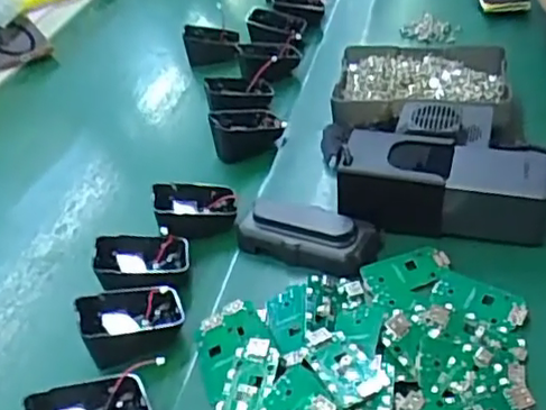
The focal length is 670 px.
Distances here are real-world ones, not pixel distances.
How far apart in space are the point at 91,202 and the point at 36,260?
0.255 feet

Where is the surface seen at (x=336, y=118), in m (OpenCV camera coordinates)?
(0.059, -0.078, 0.613)

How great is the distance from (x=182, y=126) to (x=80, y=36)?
0.253 metres

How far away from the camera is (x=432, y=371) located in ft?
1.306

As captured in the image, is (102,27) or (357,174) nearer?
(357,174)

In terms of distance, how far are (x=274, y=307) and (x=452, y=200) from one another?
0.153 m

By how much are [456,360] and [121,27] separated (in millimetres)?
972

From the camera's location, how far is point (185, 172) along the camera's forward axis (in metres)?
1.443

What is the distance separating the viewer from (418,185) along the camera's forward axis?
1.608ft

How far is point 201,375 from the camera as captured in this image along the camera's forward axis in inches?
16.96

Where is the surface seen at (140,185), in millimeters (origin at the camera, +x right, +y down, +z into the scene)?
(-286, -40, 1487)

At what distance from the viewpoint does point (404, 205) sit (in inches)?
19.91

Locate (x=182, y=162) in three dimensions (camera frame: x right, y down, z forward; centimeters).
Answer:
(-18.9, -8.8, 143.2)

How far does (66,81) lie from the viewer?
1.249 metres

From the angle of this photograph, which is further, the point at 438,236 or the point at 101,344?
the point at 438,236

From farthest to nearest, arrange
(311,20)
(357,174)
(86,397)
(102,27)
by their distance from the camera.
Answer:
1. (102,27)
2. (311,20)
3. (357,174)
4. (86,397)

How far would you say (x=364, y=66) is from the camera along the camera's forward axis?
68.0 centimetres

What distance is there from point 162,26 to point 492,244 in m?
0.928

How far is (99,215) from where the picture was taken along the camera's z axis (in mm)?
624

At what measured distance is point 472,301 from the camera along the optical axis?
44.7cm

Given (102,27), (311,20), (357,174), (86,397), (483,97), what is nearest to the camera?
(86,397)

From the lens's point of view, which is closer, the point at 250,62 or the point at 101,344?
the point at 101,344

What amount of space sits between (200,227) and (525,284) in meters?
0.257
